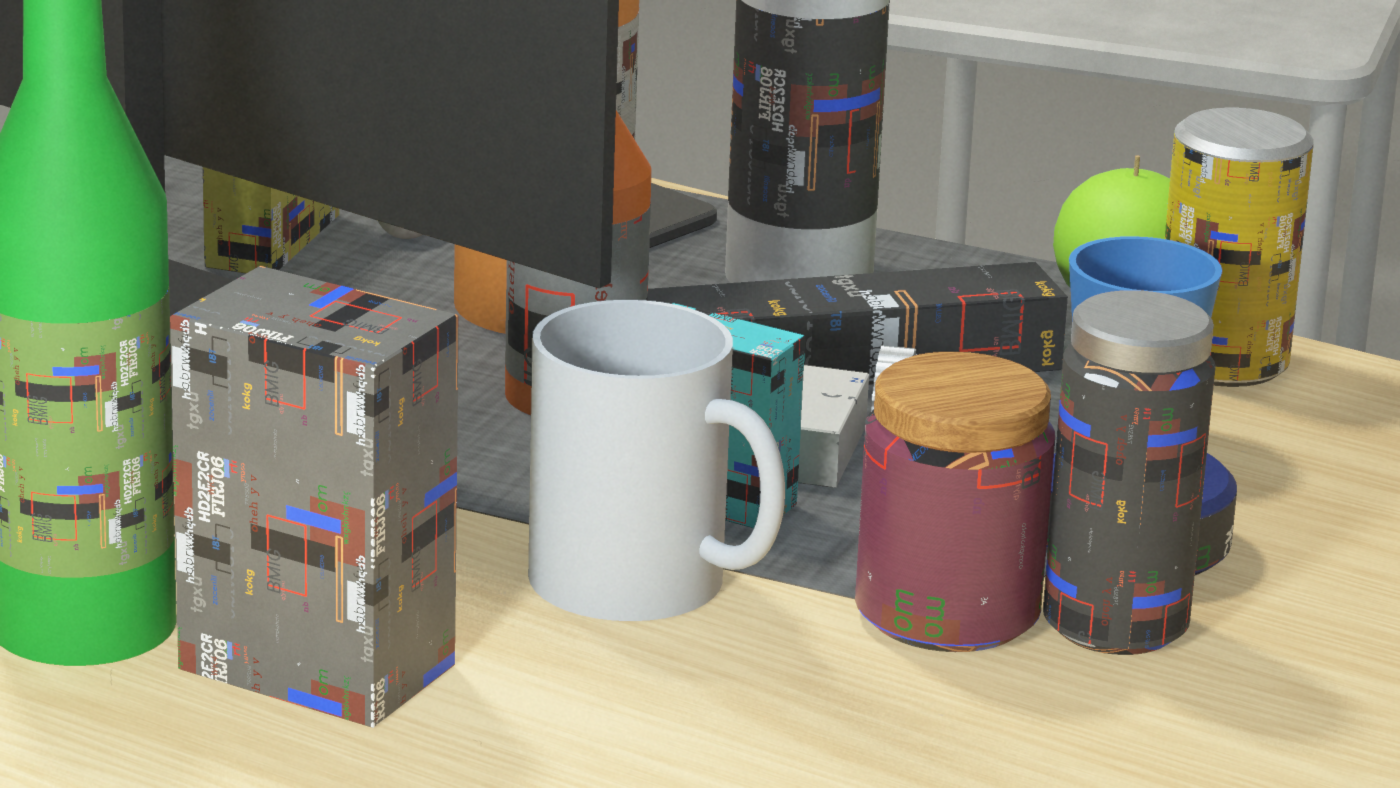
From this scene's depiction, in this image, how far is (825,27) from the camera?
6.020 feet

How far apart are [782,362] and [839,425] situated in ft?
0.24

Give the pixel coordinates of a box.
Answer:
[315,492]

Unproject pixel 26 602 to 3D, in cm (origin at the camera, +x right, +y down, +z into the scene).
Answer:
(-27.0, 8.4, 151.2)

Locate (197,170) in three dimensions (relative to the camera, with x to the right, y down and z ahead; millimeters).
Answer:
(-271, -121, 2035)

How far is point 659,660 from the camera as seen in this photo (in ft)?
5.06

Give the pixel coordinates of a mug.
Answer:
(638, 461)

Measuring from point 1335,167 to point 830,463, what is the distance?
1375mm

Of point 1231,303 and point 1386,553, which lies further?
point 1231,303

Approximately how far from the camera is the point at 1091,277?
170.9cm

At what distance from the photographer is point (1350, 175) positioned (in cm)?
405.7

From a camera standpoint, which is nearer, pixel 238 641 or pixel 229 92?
pixel 238 641

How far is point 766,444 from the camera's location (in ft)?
5.04

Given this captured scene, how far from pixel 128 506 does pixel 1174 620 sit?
43.0 centimetres

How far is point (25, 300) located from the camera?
4.780 ft

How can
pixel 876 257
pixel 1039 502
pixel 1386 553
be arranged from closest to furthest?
1. pixel 1039 502
2. pixel 1386 553
3. pixel 876 257

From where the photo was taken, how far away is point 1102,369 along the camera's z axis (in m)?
1.51

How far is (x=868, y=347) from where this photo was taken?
1.79 m

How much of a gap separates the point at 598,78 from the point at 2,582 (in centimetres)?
32.2
